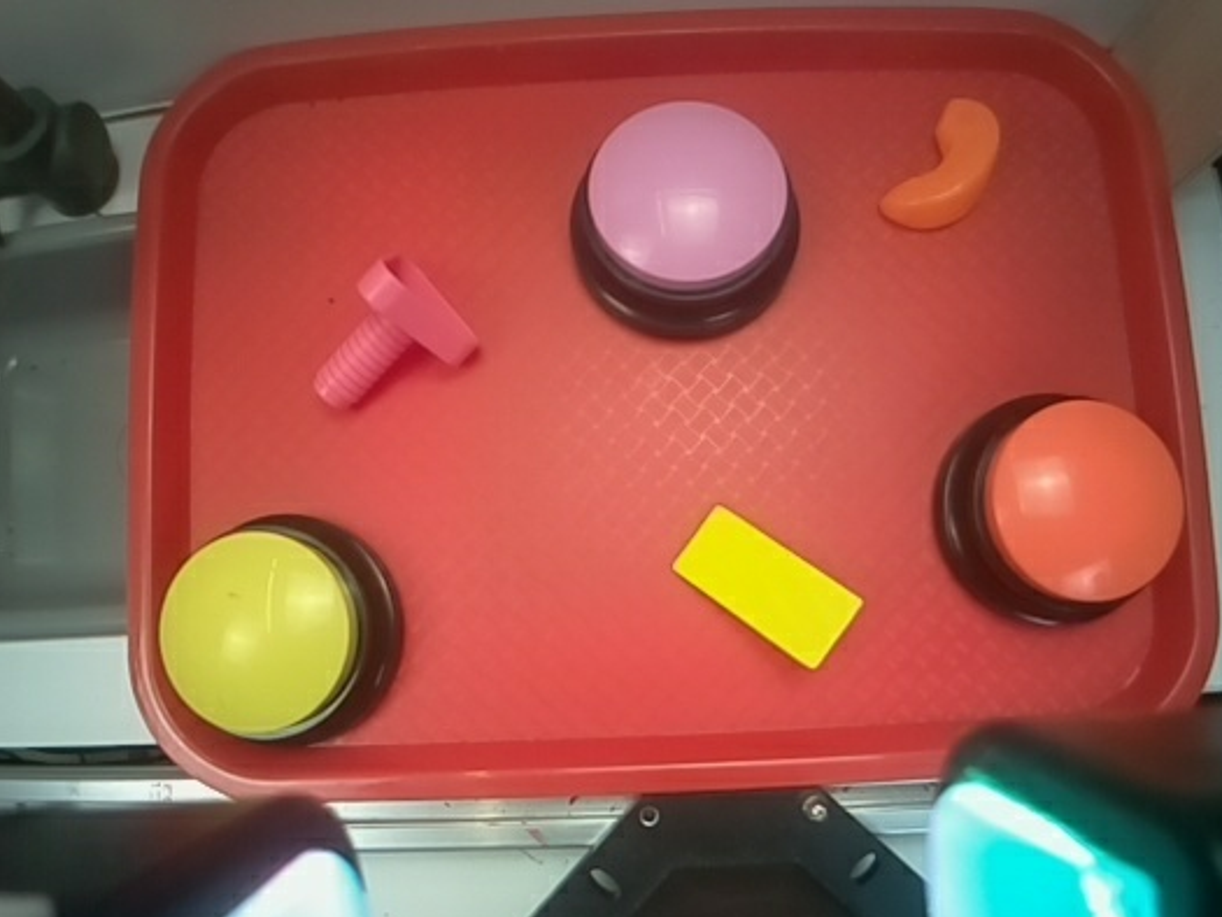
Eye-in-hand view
How wide should I open the fingers to get around the orange button near (1076, 499), in cm? Use a full sentence. A grasp on the orange button near (1076, 499) requires a jaw opening of about 6.8 cm.
i wonder if the yellow button near (271, 631) is wider than 5 cm
Answer yes or no. yes
Can you estimate how wide the pink-purple button near (687, 208) actually is, in cm? Use a full sentence. The pink-purple button near (687, 208) has a width of 6.9 cm.
How far is the red tray from where the picture was taken, in cm? Use a full sentence. Measured from the camera, the red tray is 29.1 cm away.
Tell me how far into the scene the orange button near (1076, 499) sits, measured from the camera. Give it in cm. Use a full sentence. The distance between the camera and the orange button near (1076, 499) comes out to 25.4 cm.
